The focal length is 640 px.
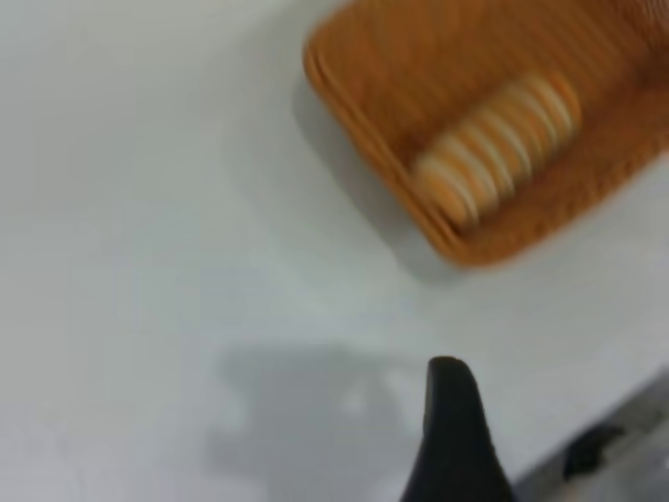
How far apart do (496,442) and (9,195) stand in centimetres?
40.1

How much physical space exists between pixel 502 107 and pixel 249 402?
0.906ft

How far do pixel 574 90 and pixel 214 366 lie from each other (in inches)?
13.62

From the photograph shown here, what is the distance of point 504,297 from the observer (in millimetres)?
484

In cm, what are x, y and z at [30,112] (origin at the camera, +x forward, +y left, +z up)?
(48.8, 23.4, 11.1)

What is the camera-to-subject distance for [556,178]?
445mm

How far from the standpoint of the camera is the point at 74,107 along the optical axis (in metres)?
0.490

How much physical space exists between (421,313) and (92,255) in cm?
24.7

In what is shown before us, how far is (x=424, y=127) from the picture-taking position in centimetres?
49.5

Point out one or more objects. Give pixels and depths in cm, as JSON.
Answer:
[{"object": "bread", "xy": [491, 146], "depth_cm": 44.0}, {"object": "basket", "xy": [397, 73], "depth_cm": 49.5}]

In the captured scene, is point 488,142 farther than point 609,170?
Yes

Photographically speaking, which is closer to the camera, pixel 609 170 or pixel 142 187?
pixel 609 170

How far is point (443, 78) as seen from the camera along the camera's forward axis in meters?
0.500

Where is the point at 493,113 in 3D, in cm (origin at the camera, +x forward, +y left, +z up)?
(44.9, -10.6, 10.2)

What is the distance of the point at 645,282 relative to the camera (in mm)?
491

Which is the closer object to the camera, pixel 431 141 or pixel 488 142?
pixel 488 142

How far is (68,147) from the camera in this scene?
48.6 centimetres

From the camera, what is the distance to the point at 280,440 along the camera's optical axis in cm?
46.0
